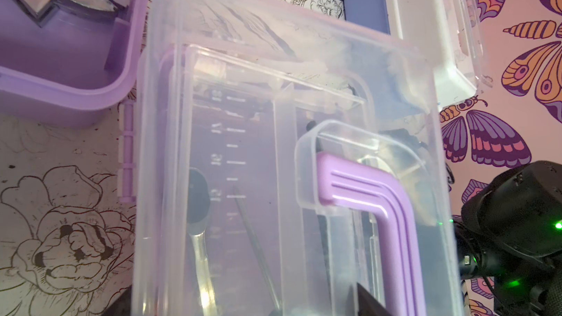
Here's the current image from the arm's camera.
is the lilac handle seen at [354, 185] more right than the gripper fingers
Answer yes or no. Yes
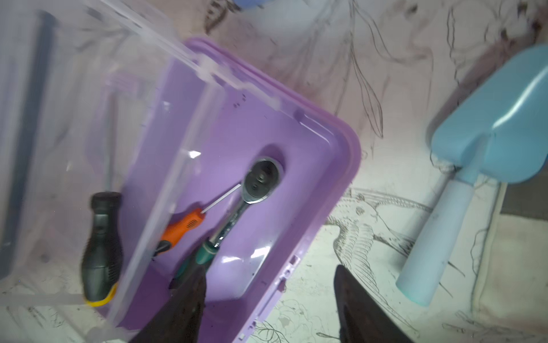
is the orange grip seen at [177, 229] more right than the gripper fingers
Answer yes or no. No
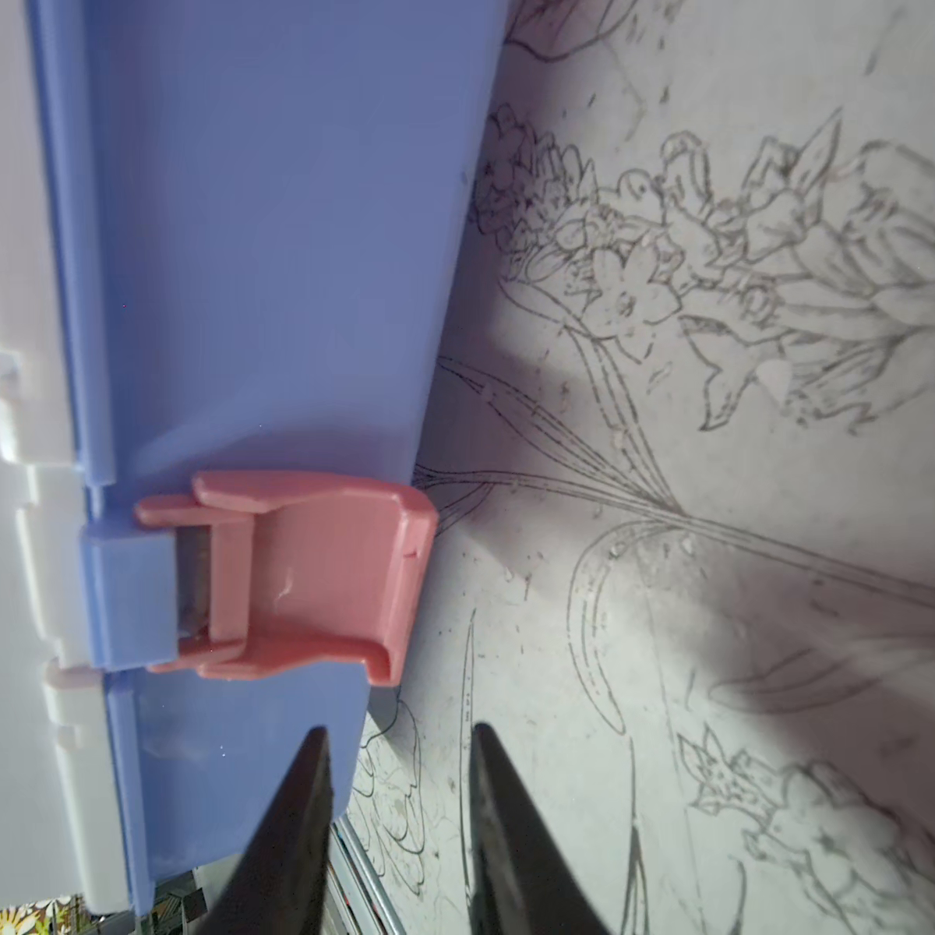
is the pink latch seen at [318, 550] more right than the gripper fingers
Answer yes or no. No
